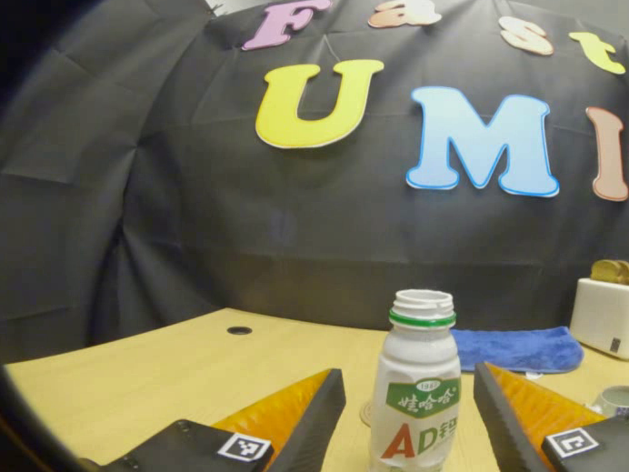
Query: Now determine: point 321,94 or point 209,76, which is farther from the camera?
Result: It would be point 209,76.
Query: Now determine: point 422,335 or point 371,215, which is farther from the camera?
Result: It would be point 371,215.
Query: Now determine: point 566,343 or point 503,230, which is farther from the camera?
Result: It would be point 503,230.
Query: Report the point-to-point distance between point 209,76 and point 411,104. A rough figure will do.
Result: roughly 70 cm
